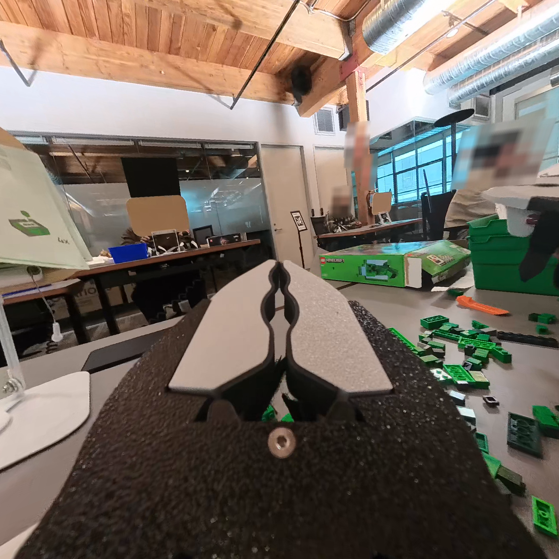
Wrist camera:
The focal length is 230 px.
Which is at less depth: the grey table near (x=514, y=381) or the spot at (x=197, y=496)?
spot at (x=197, y=496)
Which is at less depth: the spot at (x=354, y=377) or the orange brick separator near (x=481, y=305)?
spot at (x=354, y=377)
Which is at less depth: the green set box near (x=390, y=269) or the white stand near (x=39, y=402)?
white stand
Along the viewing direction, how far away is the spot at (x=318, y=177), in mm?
4799
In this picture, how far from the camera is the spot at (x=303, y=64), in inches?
151.3
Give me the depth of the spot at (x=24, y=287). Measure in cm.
28.4
